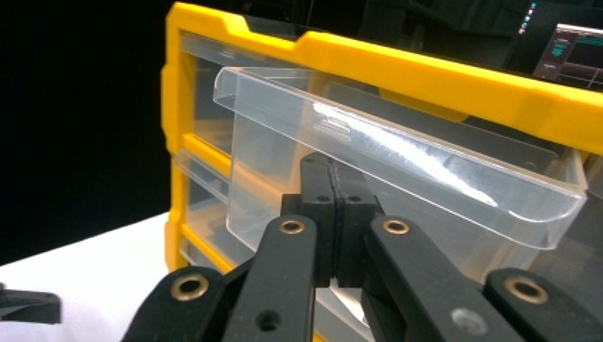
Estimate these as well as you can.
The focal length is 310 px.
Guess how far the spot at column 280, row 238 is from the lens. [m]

0.070m.

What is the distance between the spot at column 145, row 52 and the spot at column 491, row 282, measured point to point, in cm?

99.6cm.

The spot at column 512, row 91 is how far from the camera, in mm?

110mm.

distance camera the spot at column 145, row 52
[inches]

33.9in.

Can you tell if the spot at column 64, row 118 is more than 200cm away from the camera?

No.

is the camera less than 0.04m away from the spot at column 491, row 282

No.

